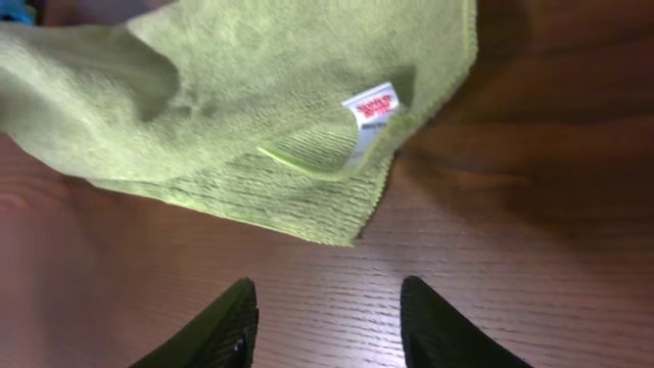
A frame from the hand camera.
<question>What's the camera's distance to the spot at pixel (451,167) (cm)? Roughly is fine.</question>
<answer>14</answer>
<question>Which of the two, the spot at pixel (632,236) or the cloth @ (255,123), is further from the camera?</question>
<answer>cloth @ (255,123)</answer>
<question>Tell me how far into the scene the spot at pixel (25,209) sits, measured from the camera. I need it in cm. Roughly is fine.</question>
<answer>35</answer>
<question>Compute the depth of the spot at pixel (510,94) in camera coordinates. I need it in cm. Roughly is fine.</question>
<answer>13</answer>
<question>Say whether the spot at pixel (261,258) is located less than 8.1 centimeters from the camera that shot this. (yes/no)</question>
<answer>No.</answer>
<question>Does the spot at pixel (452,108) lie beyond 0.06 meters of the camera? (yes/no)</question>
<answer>Yes.</answer>
